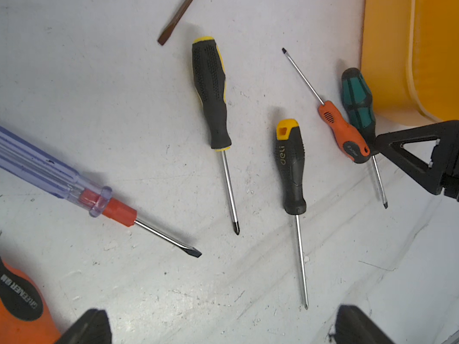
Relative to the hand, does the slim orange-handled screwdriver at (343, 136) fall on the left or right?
Right.
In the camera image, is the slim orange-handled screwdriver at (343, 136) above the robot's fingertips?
Yes.
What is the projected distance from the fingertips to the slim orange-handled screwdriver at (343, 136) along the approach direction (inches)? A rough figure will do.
9in.
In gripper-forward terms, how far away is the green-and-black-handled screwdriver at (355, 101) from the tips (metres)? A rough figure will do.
0.25m.
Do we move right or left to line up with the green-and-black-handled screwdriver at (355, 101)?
Right.
